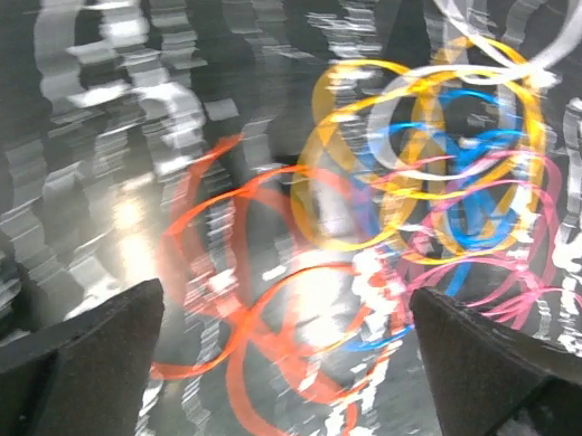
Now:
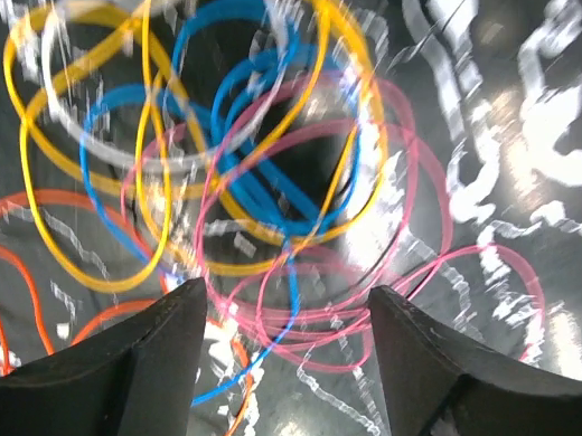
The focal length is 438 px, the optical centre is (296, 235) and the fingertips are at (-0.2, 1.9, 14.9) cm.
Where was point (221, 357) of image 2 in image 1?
[372, 324]
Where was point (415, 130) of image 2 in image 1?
[555, 201]
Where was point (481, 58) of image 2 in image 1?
out of view
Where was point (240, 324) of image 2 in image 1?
[400, 302]
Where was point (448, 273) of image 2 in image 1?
[540, 302]
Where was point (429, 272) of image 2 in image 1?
[530, 298]
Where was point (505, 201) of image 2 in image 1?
out of view
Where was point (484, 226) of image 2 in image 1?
[570, 276]
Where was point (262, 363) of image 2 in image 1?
[402, 337]
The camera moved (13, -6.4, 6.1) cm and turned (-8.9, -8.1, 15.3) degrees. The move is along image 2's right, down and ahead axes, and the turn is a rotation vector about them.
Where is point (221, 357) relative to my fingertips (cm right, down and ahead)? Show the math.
In image 1: (372, 324)
Lens distortion: small
Without the rotation = (372, 324) rotated by (8.9, 8.1, -15.3) degrees = (448, 226)
Shift in x = 448 - 221 = 227 px
Pixels from centre = 448 - 296 = 152 px
Depth = (focal length * move right - pixels from centre * move ahead) / shift = (438 * 13 - 152 * 6.1) / 227 = (5694 - 927.2) / 227 = 4766.8 / 227 = 21.0 cm
Right of the camera = (x - centre x) * depth / focal length = (221 - 296) * 21.0 / 438 = -3.6 cm
Down from the camera = (y - centre y) * depth / focal length = (357 - 235) * 21.0 / 438 = 5.8 cm
From the fingertips = (right, down, depth) - fingertips = (-3.6, 5.8, 21.0) - (-0.2, 1.9, 14.9) = (-3.4, 3.9, 6.1) cm
Is that point where the fingertips would close? no
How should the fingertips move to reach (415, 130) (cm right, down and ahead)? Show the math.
In image 1: (555, 201)
Lens distortion: small
Without the rotation = (555, 201) rotated by (8.9, 8.1, -15.3) degrees = (628, 38)
Shift in x = 628 - 415 = 213 px
Pixels from centre = 628 - 296 = 332 px
Depth = (focal length * move right - pixels from centre * move ahead) / shift = (438 * 13 - 332 * 6.1) / 213 = (5694 - 2025.2) / 213 = 3668.8 / 213 = 17.2 cm
Right of the camera = (x - centre x) * depth / focal length = (415 - 296) * 17.2 / 438 = 4.7 cm
Down from the camera = (y - centre y) * depth / focal length = (130 - 235) * 17.2 / 438 = -4.1 cm
From the fingertips = (right, down, depth) - fingertips = (4.7, -4.1, 17.2) - (-0.2, 1.9, 14.9) = (4.9, -6.0, 2.3) cm
Is that point where the fingertips would close? no
